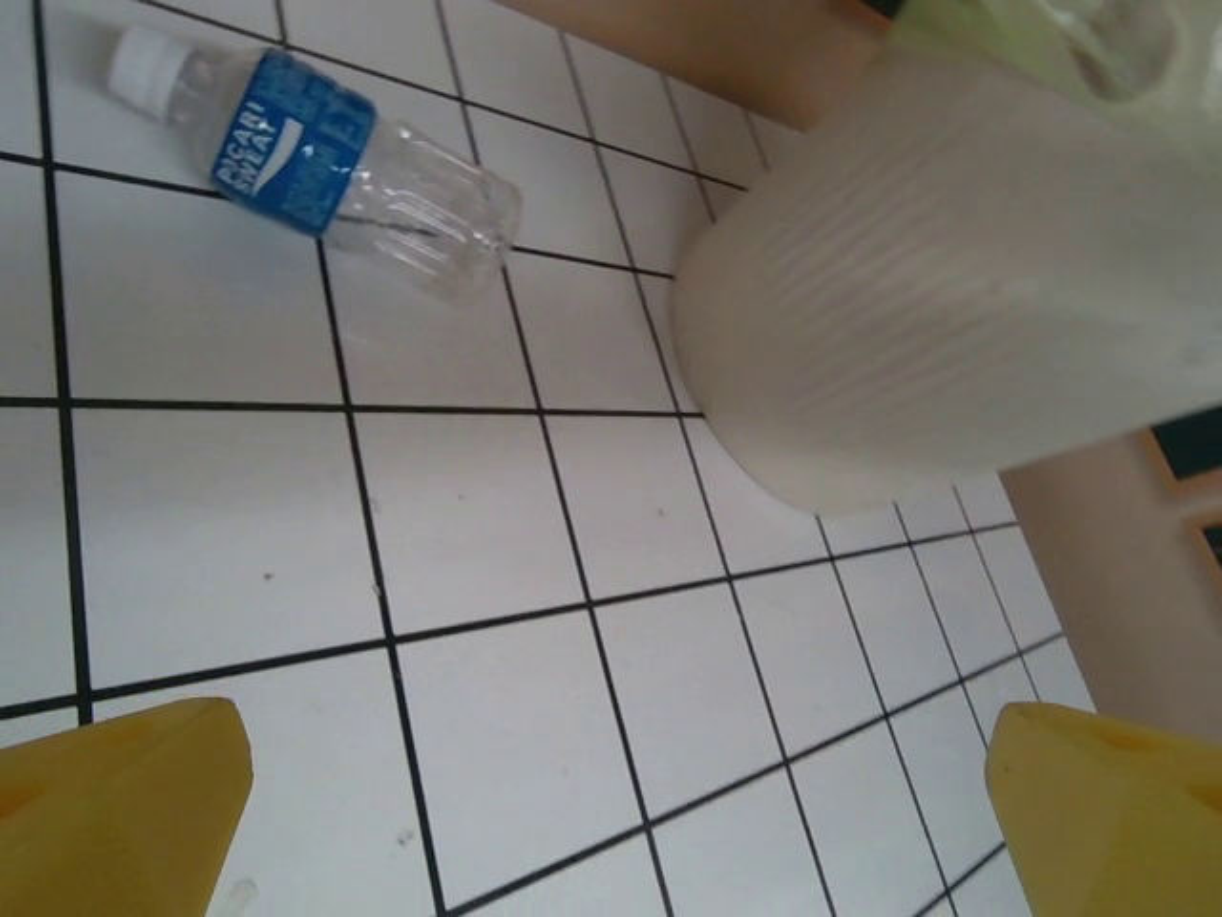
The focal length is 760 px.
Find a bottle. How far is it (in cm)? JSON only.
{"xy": [287, 142], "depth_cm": 28.7}
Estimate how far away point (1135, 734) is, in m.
0.081
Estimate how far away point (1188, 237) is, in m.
0.274
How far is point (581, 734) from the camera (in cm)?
32.9
